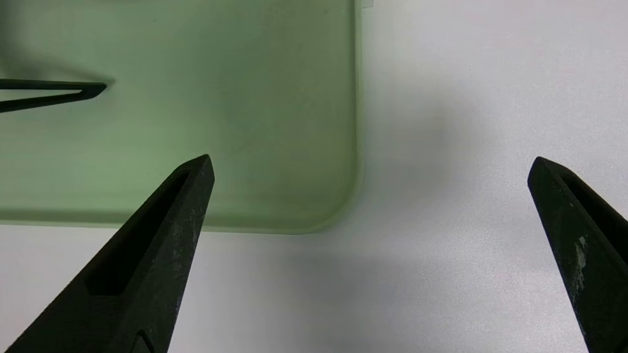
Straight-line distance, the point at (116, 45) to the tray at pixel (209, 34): 6 centimeters.
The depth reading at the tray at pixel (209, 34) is 22 centimeters.
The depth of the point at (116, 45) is 24 centimeters.
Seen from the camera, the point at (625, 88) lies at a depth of 18 centimeters.
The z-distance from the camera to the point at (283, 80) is 22 centimeters.
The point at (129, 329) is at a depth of 7 centimeters.
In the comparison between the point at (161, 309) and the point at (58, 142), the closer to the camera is the point at (161, 309).
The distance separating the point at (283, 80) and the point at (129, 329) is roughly 16 centimeters.
